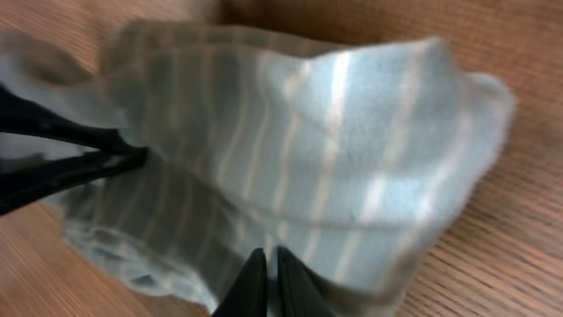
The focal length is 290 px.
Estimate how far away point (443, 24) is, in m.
0.07
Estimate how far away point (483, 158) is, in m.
0.07
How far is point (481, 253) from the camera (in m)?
0.08
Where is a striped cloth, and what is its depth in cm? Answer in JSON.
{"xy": [323, 142], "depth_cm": 8.4}
